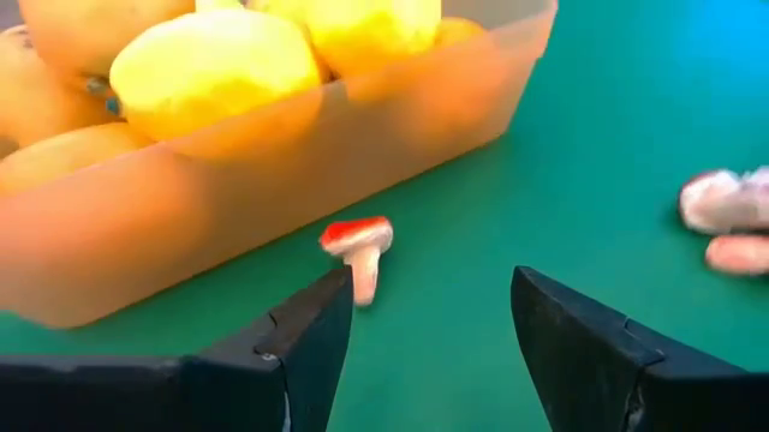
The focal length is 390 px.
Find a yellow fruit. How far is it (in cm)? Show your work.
Position in the image: (220, 61)
Edges: (116, 95), (298, 28)
Size in pixels = √((298 − 116)² + (95 − 28)²) = 194 px
Actual size ≈ 6.0 cm
Depth = focal length × actual size / size in pixels = 390 × 6.0 / 194 = 12.1 cm
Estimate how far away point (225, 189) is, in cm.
13.2
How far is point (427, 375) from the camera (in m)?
0.135
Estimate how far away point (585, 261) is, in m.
0.162
